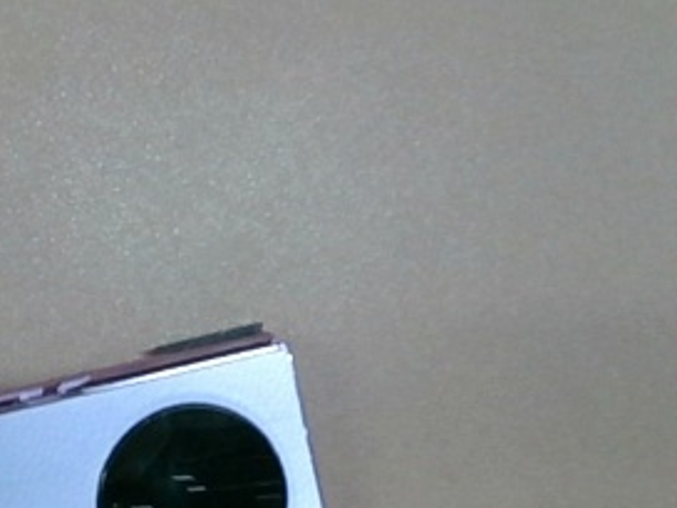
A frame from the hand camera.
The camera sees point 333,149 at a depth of 0.190 m.
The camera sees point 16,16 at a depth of 0.171 m.
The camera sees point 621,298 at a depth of 0.210 m.
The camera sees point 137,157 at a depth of 0.177 m.
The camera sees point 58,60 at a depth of 0.173 m.
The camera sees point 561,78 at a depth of 0.209 m.
